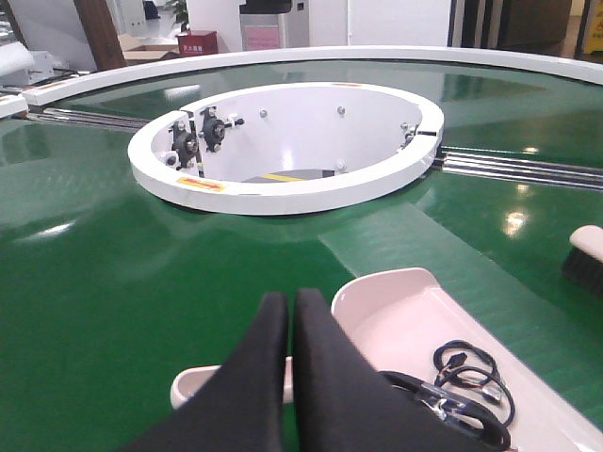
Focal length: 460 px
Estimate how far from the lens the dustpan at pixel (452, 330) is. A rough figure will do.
0.44 metres

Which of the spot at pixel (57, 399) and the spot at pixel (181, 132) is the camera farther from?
the spot at pixel (181, 132)

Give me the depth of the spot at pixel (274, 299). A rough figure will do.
0.11 metres

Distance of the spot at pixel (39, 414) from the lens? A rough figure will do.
0.39 metres

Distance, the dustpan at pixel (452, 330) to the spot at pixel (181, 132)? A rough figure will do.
0.71 metres

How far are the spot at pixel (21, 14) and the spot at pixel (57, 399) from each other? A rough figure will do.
1.98 metres

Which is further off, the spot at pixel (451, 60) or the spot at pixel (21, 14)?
the spot at pixel (21, 14)

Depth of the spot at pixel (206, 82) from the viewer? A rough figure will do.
1.45 metres

